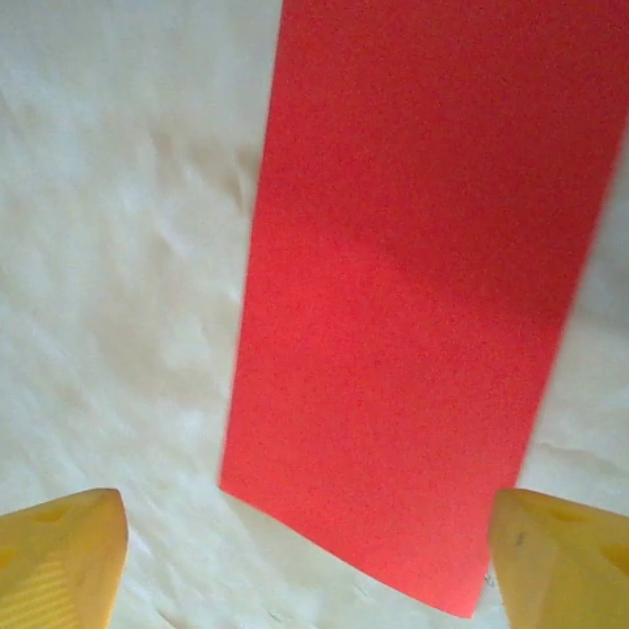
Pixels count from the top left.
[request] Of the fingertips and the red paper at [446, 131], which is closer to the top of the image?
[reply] The red paper at [446, 131] is nearer the top of the image than the fingertips.
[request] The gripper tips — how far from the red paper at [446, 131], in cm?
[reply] I estimate 10.3 centimetres.
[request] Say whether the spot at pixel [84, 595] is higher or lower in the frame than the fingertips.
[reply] The spot at pixel [84, 595] is lower in the frame.
